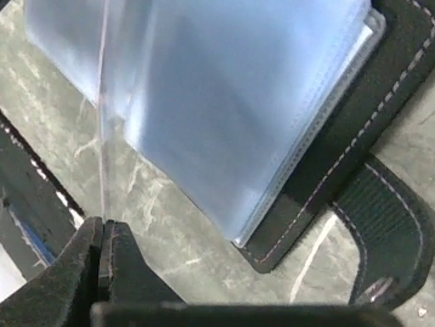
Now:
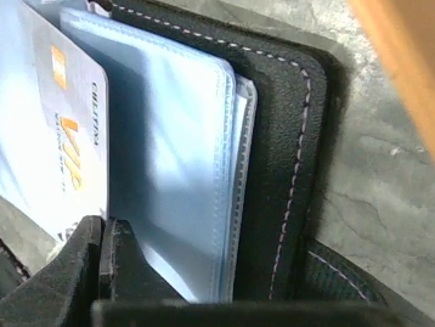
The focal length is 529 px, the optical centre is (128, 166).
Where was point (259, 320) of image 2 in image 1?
on the gripper
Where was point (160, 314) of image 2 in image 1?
on the gripper
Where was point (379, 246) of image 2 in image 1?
out of view
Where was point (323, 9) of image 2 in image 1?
out of view
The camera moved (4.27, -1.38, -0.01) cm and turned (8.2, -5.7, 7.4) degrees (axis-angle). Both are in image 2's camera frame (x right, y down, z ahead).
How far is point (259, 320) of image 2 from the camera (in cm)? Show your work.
Same point in image 1: it moves with the camera, so can't triangulate
Estimated depth ≈ 3.3 cm
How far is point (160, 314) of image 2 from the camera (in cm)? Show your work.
Same point in image 1: it moves with the camera, so can't triangulate
Estimated depth ≈ 3.4 cm
